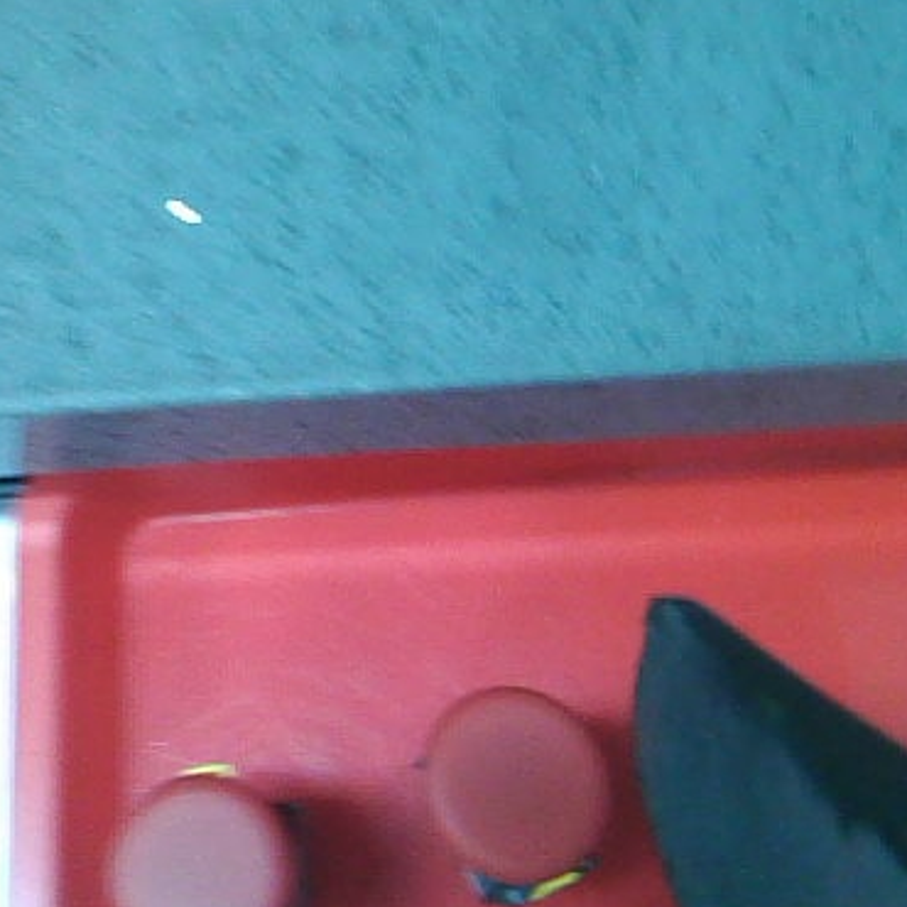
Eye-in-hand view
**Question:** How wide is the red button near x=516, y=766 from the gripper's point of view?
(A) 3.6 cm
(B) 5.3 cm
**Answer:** A

